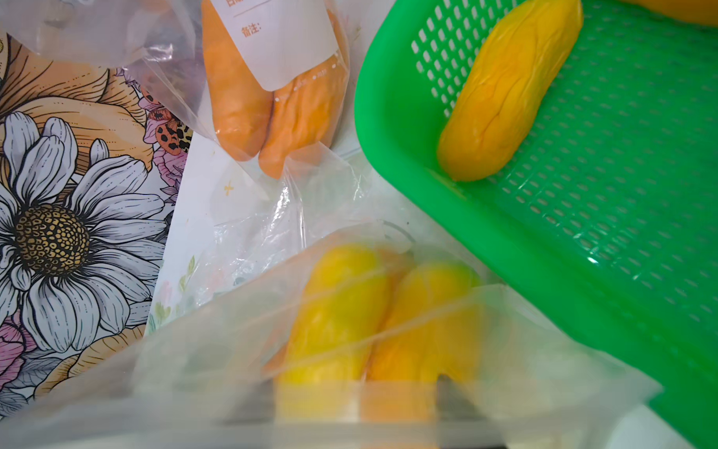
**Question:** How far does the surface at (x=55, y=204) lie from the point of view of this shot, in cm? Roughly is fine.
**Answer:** 39

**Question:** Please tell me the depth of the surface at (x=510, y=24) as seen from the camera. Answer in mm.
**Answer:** 177

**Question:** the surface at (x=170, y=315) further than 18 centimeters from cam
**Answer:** yes

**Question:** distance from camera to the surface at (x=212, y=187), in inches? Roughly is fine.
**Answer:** 16

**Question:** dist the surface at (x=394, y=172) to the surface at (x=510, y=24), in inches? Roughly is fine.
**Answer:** 5

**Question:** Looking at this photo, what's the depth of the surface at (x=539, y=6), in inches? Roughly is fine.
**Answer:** 7

